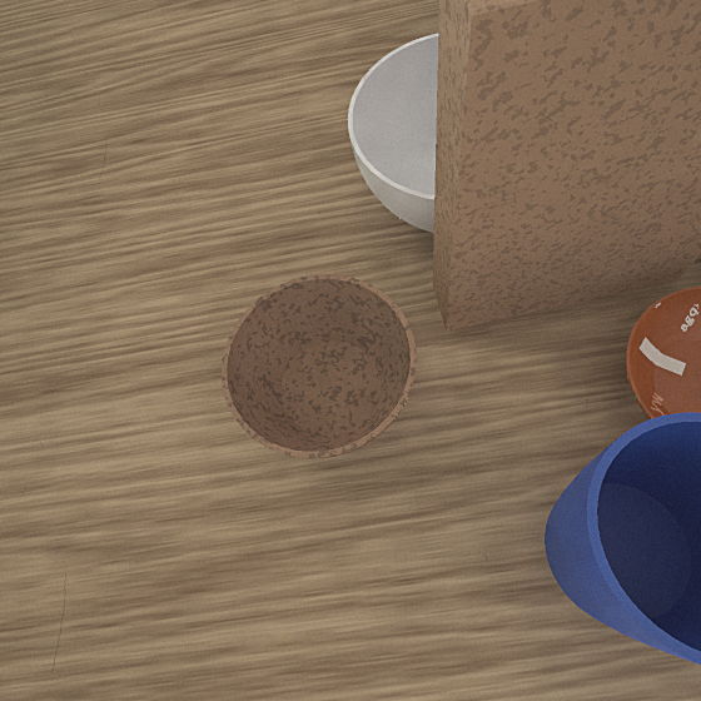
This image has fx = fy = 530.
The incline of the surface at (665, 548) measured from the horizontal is 0 deg.
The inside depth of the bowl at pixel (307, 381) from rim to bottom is 4.0 cm.
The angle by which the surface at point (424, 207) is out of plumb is 4 deg.
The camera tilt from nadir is 25 deg.
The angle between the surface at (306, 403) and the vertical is 90 deg.
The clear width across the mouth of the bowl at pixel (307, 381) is 9.1 cm.
